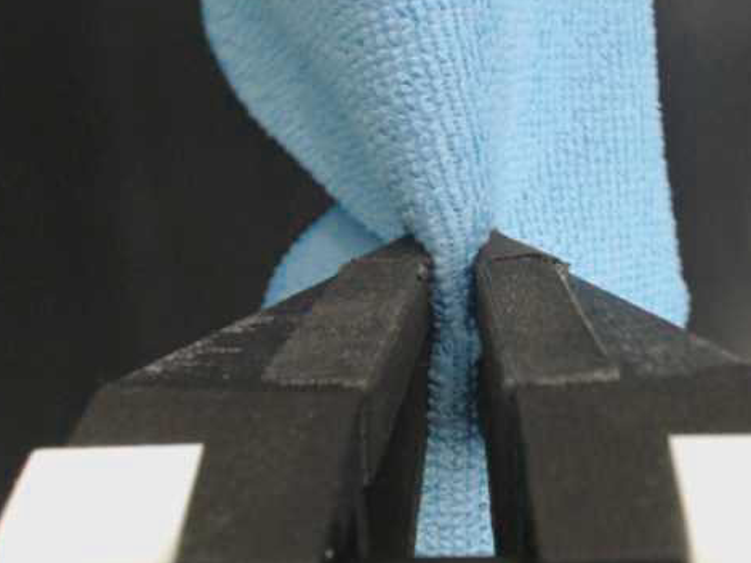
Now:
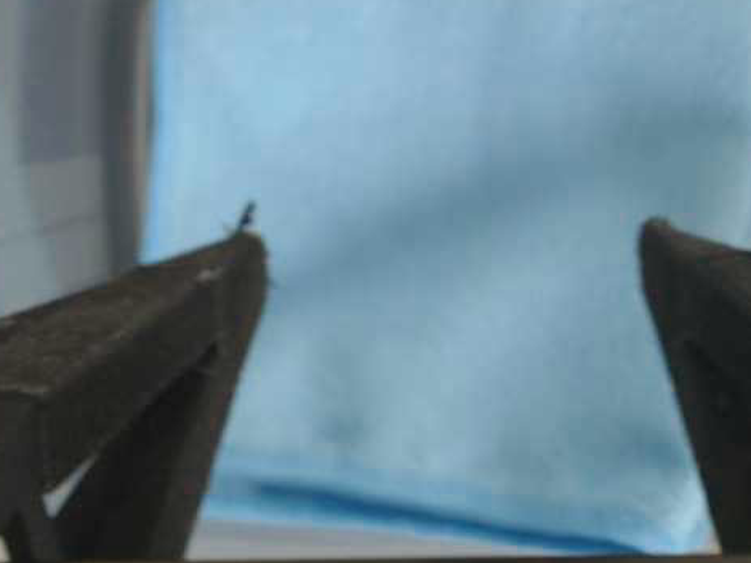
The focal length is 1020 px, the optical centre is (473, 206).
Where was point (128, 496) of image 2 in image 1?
on the gripper
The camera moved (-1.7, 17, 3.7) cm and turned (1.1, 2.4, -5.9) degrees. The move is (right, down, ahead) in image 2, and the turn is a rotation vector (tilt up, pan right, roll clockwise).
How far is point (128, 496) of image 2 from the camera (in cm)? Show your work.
Same point in image 1: it moves with the camera, so can't triangulate
Depth by eye: about 12.0 cm
